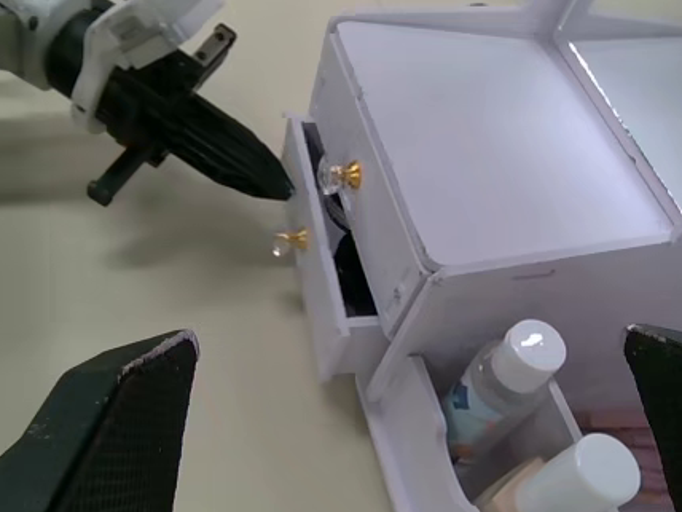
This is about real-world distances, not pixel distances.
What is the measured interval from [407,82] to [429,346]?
123 millimetres

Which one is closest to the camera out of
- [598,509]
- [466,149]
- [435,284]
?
[598,509]

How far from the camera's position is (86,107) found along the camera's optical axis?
1.019 ft

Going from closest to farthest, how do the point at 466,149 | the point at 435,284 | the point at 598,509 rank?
the point at 598,509 < the point at 435,284 < the point at 466,149

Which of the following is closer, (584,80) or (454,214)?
(454,214)

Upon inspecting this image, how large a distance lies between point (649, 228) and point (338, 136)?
0.15m

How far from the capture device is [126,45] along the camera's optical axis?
283 mm

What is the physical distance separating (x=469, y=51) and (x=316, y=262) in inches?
5.32

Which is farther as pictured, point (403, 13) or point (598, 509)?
point (403, 13)

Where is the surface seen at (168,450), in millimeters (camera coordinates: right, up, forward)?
(-23, -26, 84)

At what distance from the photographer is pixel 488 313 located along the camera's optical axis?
26.0cm

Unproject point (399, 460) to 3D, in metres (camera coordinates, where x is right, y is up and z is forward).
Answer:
(0.028, -0.095, 0.288)

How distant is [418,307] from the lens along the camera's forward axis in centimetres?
24.4

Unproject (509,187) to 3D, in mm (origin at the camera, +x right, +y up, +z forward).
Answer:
(71, 29, 265)

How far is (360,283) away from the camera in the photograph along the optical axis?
0.30m

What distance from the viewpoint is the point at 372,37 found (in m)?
0.31

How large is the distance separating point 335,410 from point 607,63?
0.774 ft

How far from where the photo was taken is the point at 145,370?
8.0 centimetres

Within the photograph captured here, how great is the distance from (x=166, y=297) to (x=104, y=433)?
0.902 feet

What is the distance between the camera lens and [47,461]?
61 mm

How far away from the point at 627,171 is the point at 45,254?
0.29 m

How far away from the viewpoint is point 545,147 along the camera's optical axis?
288 mm

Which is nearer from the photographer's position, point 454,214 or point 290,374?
point 454,214
